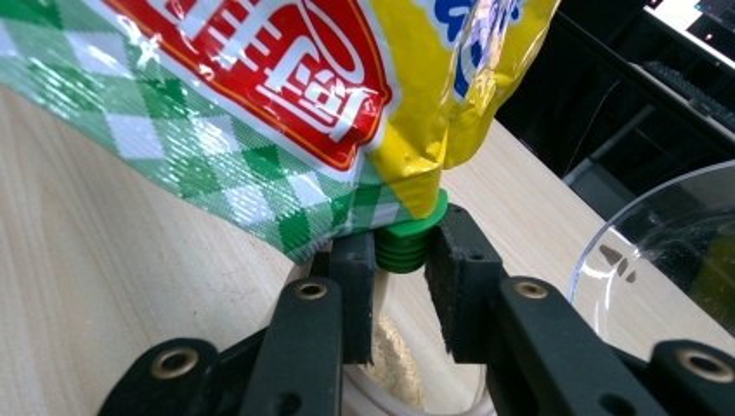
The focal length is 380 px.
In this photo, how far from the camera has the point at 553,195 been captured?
473mm

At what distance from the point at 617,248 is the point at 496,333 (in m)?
0.08

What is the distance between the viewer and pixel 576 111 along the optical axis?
1732 millimetres

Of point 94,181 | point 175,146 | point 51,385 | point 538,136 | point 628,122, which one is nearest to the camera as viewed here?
point 175,146

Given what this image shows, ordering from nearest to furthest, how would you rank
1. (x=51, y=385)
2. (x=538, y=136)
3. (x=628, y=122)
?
(x=51, y=385) < (x=628, y=122) < (x=538, y=136)

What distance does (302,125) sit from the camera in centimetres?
6.7

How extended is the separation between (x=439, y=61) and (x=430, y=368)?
0.19 metres

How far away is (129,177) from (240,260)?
0.08m

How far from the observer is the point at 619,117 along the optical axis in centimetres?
156.3

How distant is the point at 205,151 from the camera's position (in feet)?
0.20

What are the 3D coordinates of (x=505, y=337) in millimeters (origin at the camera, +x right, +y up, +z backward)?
(26, -24, -71)

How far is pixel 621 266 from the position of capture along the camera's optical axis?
0.420 feet

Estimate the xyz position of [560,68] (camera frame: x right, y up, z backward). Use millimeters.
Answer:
(892, 644, -1711)

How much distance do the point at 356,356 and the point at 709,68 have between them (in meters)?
1.81

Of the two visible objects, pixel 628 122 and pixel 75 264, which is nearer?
pixel 75 264

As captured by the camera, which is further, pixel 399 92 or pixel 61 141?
pixel 61 141

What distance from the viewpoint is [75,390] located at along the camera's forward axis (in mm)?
139

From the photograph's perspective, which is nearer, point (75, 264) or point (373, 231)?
point (373, 231)

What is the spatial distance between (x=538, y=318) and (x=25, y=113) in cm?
26.7

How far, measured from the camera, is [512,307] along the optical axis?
0.222ft

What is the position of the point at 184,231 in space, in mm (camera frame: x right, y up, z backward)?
(-98, -12, -202)

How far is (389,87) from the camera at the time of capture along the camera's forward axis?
0.228 feet

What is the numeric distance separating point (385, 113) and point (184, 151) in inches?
1.43
